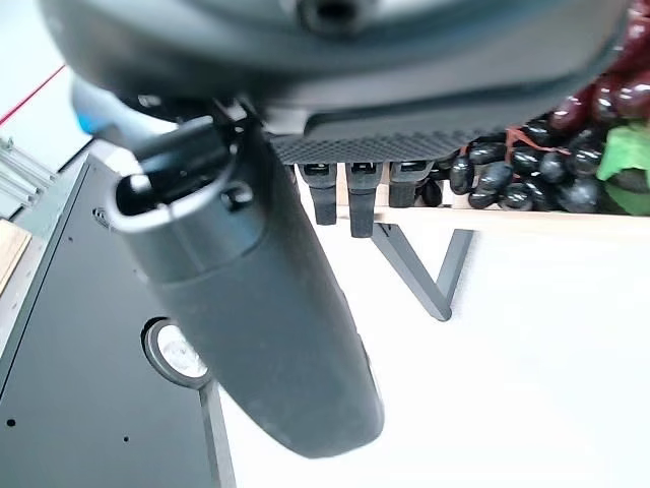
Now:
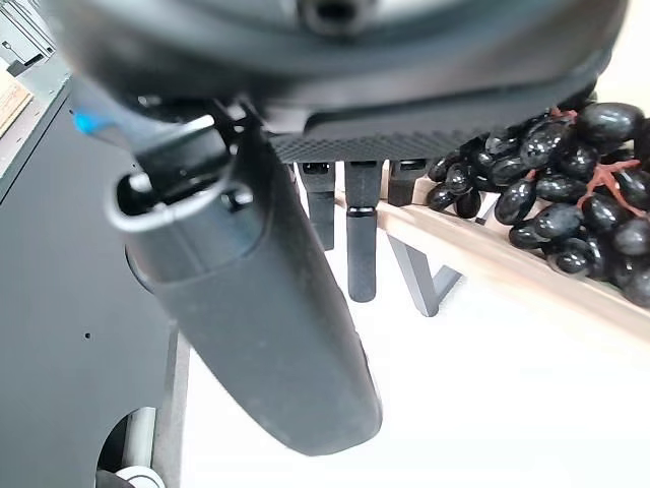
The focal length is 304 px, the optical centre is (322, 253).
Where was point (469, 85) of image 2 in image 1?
on the gripper
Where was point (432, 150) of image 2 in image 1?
on the gripper
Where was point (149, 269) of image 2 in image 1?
on the gripper
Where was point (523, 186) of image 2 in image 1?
[463, 159]
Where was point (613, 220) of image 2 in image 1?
[537, 159]
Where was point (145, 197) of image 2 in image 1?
on the gripper
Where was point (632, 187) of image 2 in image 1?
[540, 133]
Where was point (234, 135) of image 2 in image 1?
on the gripper
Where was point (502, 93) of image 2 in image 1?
on the gripper
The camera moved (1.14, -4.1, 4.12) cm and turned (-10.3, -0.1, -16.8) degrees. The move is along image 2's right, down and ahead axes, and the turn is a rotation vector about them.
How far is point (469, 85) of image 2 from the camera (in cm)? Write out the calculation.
In image 1: it moves with the camera, so can't triangulate
Estimated depth: about 4.5 cm
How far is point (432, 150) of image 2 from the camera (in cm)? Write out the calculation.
In image 1: it moves with the camera, so can't triangulate
Estimated depth: about 7.3 cm
